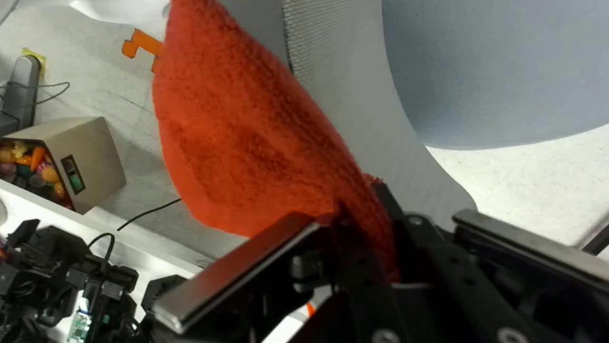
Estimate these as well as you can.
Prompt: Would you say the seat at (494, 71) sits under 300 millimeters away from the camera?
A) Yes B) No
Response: B

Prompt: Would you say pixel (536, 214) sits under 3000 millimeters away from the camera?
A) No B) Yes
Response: B

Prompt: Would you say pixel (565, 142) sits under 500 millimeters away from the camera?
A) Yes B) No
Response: B

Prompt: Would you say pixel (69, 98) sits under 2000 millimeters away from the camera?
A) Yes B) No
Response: A

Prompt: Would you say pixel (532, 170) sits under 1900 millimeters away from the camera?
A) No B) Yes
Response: B

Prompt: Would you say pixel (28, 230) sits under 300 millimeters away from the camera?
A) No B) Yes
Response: A

